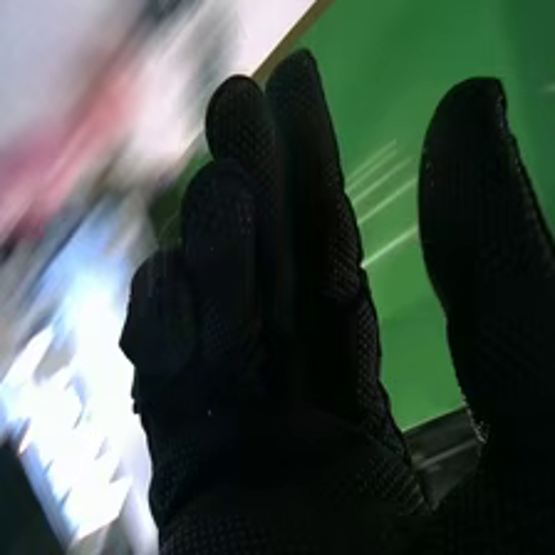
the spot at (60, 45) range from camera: 16.3 cm
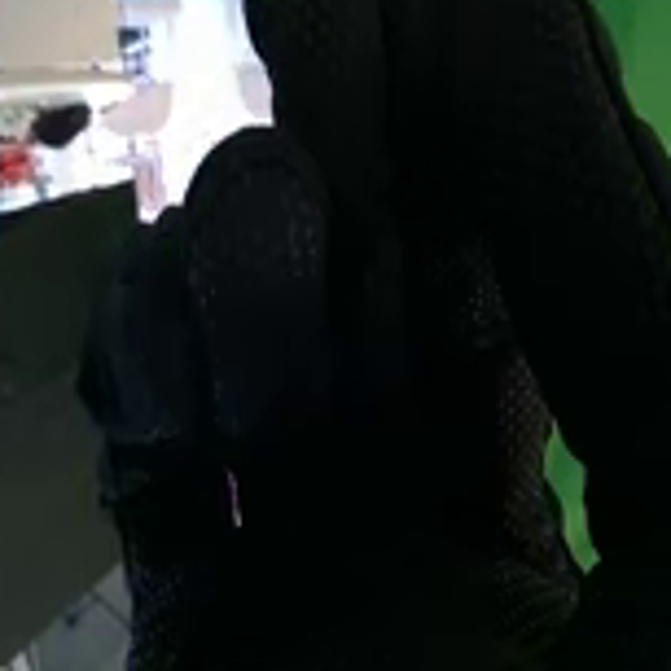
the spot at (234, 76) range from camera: 280.6 cm
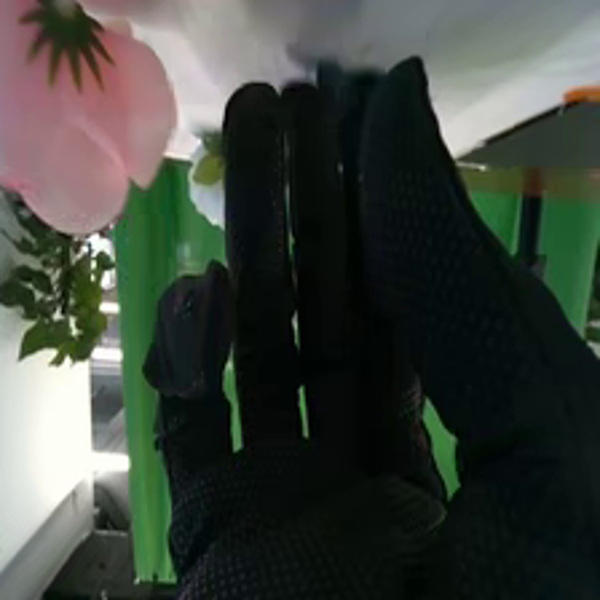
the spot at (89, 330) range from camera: 242.2 cm
